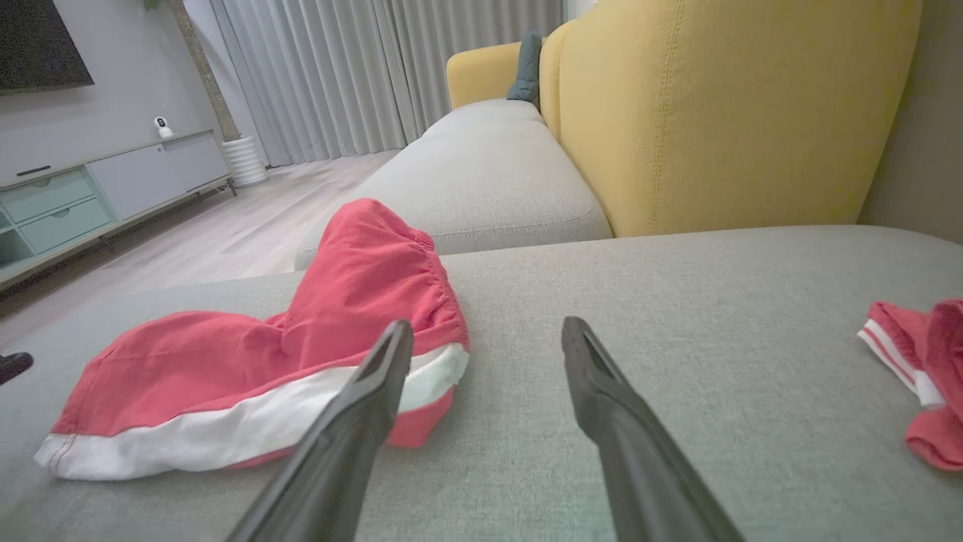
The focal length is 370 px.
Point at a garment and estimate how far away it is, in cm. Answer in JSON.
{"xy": [198, 397], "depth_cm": 22.5}
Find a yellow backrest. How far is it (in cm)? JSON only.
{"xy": [720, 102], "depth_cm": 41.5}
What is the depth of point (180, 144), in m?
2.375
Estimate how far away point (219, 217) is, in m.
2.335
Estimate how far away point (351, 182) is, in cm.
263.1
